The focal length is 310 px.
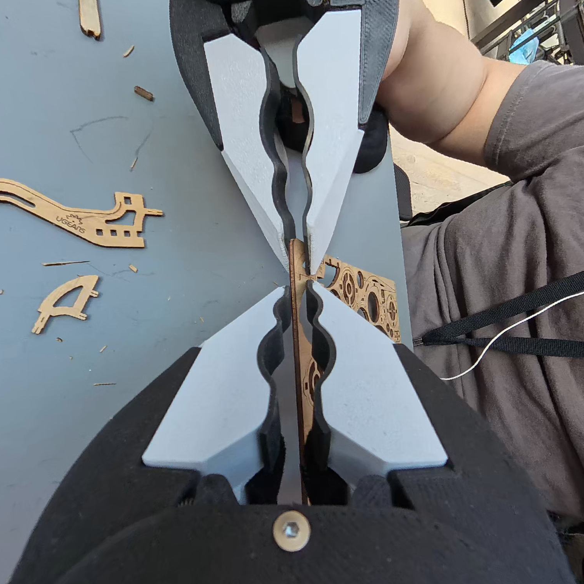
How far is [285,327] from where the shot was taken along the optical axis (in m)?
0.12

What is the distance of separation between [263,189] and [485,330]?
27.7 cm

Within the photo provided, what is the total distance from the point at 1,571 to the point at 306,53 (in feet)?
0.78

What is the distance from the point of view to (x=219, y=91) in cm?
13.9

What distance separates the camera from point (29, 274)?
14.4 cm

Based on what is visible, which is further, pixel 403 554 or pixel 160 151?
pixel 160 151

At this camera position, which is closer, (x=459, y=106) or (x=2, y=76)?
(x=2, y=76)

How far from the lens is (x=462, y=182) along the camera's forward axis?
6.609 feet

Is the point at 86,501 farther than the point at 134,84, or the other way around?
the point at 134,84

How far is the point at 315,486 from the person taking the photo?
4.92 inches

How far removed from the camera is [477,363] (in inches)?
12.18

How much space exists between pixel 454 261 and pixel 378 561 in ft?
1.17

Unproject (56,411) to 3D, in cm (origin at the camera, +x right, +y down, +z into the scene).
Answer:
(-10.5, 5.4, 13.9)

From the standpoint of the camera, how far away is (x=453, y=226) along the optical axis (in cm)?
36.4

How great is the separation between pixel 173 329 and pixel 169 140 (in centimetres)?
11.1

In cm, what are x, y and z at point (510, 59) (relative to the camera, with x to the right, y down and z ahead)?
(112.1, -117.4, 164.6)

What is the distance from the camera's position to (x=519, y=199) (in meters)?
0.31

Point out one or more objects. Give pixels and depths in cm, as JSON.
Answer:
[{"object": "table", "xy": [30, 405], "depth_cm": 13.5}, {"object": "wooden model sheet", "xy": [297, 348], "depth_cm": 13.2}]
